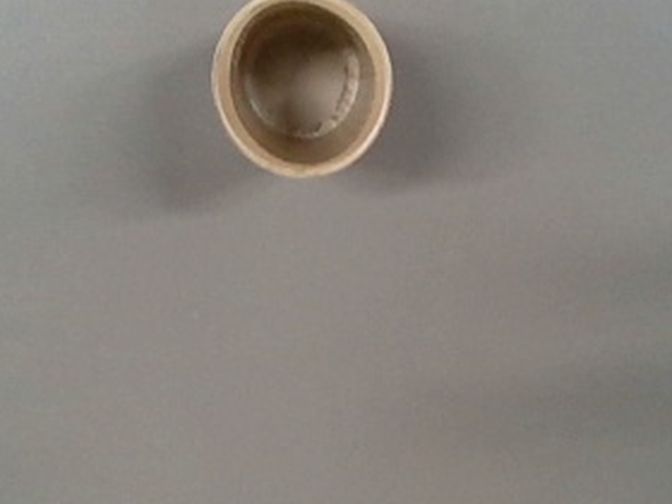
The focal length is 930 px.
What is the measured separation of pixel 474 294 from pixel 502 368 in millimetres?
50

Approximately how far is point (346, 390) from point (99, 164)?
200 mm

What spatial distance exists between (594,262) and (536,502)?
15.6cm

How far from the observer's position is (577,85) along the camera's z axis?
53.7cm

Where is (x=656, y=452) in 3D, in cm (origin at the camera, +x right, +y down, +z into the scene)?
(19.8, 12.4, 58.2)

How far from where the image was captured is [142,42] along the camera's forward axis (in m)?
0.525

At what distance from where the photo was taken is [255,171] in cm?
54.1

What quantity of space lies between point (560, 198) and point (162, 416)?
273 millimetres

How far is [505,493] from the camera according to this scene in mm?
585

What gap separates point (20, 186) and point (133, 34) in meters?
0.111

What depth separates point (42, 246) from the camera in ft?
1.791

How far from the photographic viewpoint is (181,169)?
0.540 metres

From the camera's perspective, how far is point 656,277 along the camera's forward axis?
1.839ft

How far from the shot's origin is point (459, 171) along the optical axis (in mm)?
545

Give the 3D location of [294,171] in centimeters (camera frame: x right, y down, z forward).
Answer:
(-1.9, -3.6, 41.7)

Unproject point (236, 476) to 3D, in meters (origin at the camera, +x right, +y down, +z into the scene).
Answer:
(-0.063, 0.140, 0.578)

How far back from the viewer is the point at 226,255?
0.550 m

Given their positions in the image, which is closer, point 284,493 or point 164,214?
point 164,214

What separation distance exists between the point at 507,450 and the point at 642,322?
0.369 feet

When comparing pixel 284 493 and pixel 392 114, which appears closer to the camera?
pixel 392 114
